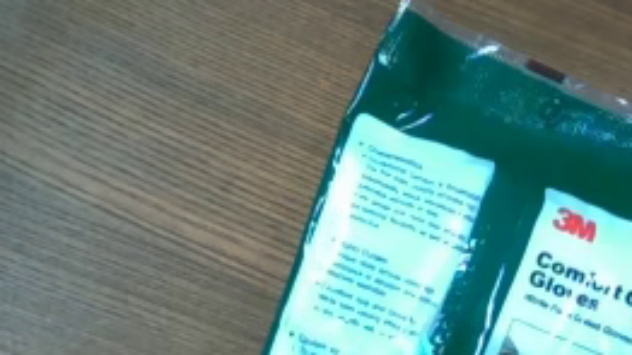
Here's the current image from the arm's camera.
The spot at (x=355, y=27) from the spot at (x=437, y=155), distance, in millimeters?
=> 57 mm
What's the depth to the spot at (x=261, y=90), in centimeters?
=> 28.4 cm
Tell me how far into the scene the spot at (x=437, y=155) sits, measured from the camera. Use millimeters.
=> 275 mm
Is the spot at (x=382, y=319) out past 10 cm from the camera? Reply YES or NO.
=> YES
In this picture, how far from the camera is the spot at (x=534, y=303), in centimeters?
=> 27.5 cm
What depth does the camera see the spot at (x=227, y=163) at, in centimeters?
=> 28.0 cm
